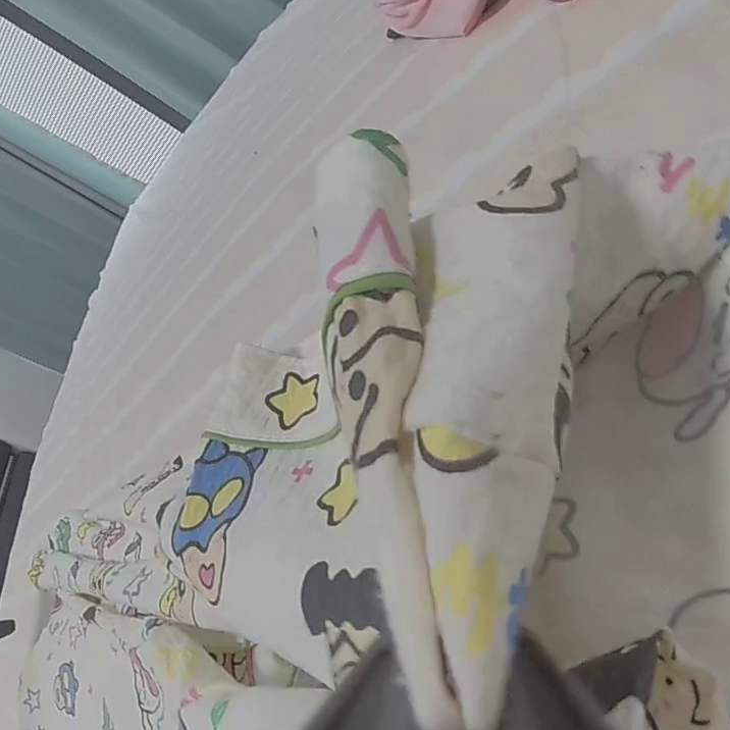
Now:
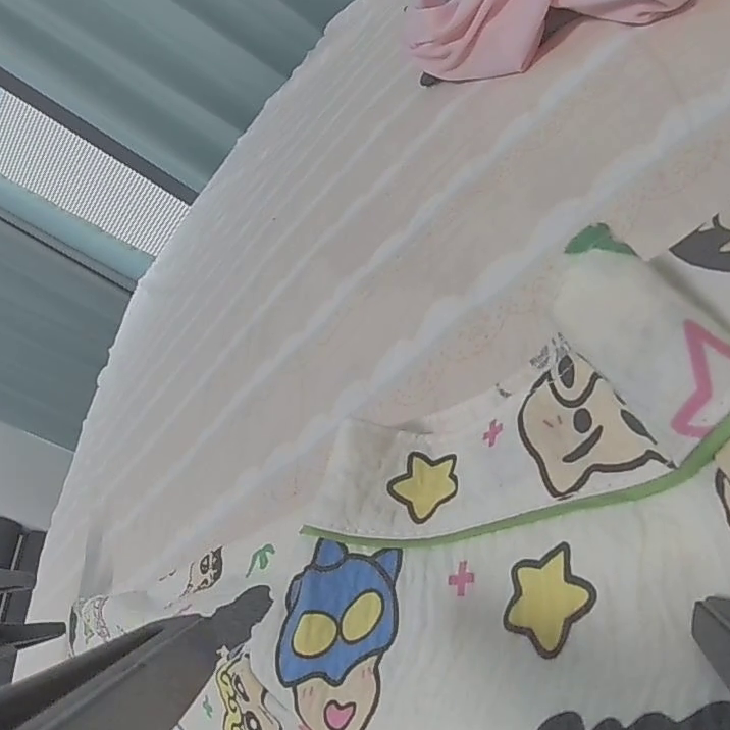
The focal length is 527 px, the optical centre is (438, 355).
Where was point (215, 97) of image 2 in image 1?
[213, 27]
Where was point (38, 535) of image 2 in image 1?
[27, 455]
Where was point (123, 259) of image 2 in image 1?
[116, 186]
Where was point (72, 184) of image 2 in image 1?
[68, 110]
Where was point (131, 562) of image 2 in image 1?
[114, 461]
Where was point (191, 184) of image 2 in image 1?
[185, 112]
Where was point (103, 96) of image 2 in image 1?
[100, 23]
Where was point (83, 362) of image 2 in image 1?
[74, 286]
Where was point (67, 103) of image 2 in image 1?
[65, 30]
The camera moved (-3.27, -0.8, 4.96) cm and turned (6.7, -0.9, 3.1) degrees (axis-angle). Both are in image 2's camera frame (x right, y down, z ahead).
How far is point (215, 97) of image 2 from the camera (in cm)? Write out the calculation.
Match in image 1: (213, 27)
Lens distortion: too large to triangulate
Depth ≈ 140.6 cm
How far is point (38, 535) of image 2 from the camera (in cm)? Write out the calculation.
Match in image 1: (27, 455)
Lens distortion: too large to triangulate
Depth ≈ 191.0 cm
